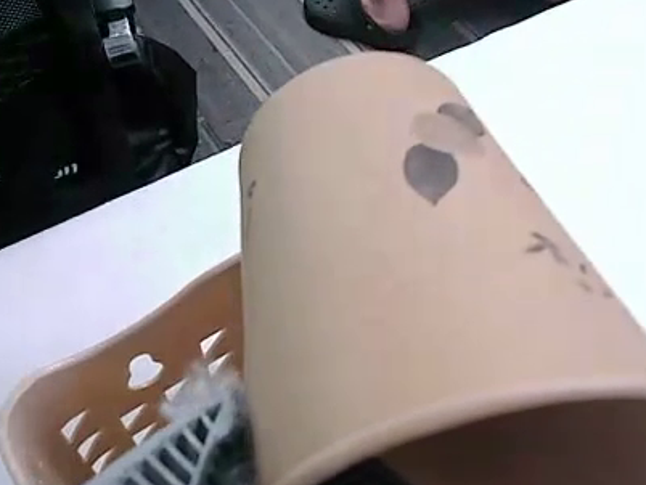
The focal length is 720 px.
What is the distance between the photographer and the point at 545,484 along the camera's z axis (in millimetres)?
148

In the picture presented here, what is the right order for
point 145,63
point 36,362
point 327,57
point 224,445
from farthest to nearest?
point 327,57, point 145,63, point 36,362, point 224,445

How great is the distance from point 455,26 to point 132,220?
1.36m

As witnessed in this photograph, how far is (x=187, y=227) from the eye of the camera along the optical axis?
40.5 cm

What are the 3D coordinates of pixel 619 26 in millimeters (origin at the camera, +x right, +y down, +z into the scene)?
(193, -140, 492)

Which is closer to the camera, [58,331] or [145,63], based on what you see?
[58,331]

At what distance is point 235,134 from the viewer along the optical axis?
1.44m

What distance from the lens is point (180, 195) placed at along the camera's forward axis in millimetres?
419

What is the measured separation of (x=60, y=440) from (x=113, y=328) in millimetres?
178

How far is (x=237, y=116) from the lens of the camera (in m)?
1.47

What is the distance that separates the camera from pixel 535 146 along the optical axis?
0.43 meters

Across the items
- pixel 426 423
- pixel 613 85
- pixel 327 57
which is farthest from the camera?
pixel 327 57

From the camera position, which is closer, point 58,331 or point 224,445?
point 224,445

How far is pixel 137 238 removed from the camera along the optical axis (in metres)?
0.40

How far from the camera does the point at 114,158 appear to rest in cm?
76.1

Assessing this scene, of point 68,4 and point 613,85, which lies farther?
point 68,4

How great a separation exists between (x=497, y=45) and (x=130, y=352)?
14.36 inches

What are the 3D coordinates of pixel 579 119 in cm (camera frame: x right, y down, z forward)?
(15.2, -7.3, 44.5)

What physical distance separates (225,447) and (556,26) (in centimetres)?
45.0

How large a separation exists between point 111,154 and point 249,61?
870mm

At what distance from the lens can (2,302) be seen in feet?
1.24

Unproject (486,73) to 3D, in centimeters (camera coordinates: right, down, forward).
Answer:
(10.2, -10.6, 46.9)

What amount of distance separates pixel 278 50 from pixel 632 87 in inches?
47.67
